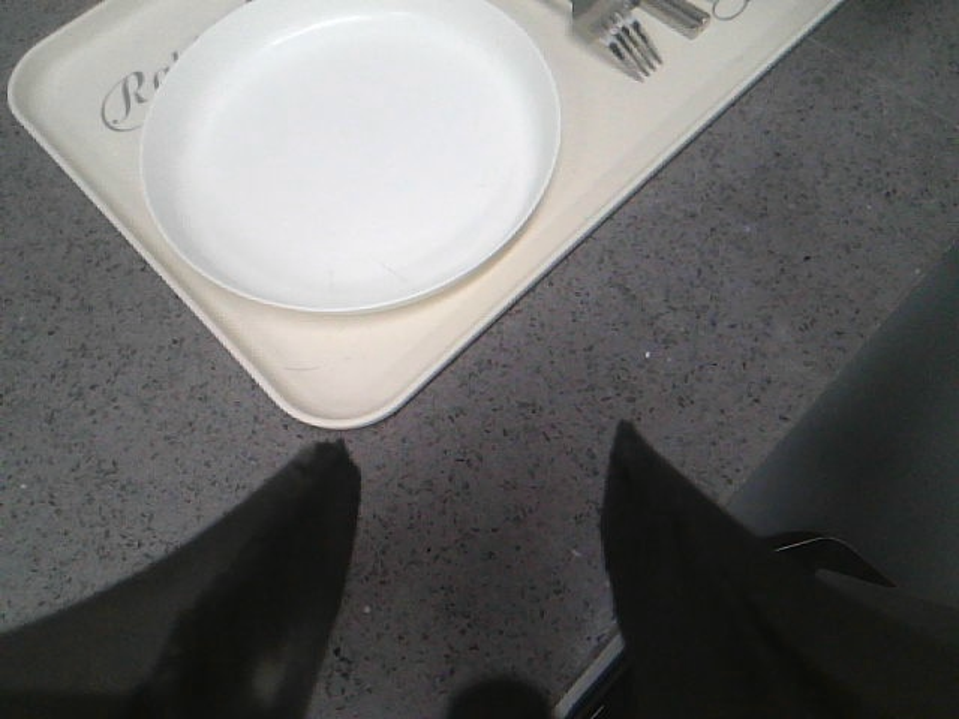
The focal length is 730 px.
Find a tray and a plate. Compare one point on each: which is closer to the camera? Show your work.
Tray: pixel (340, 370), depth ~ 29.6 cm
Plate: pixel (345, 153), depth ~ 33.9 cm
Depths: 29.6 < 33.9
Closer: tray
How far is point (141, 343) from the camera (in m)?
0.307
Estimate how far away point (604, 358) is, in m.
0.293
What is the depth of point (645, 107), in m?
0.345
